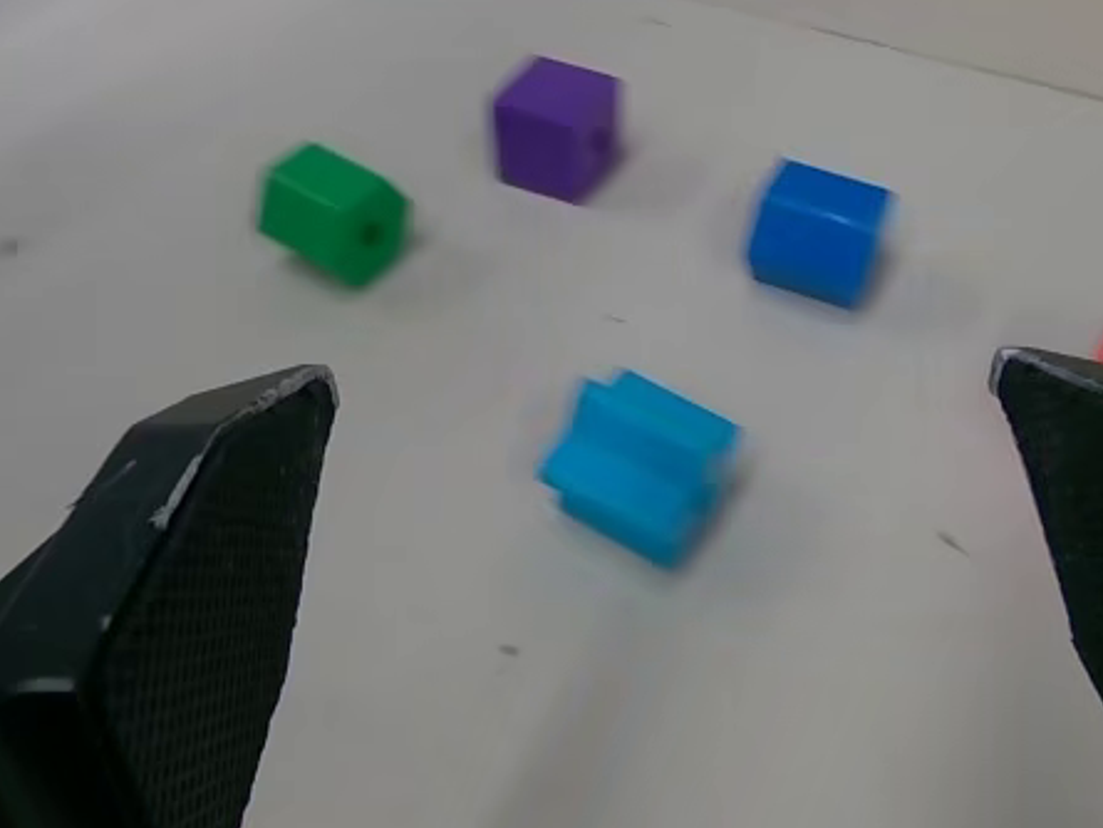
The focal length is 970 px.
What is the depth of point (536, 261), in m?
0.267
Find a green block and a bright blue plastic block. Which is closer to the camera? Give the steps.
Green block: at (333, 211), depth ≈ 24.6 cm
Bright blue plastic block: at (640, 459), depth ≈ 19.3 cm
Comparison: 19.3 < 24.6
Closer: bright blue plastic block
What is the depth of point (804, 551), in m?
0.198
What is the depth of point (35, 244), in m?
0.275
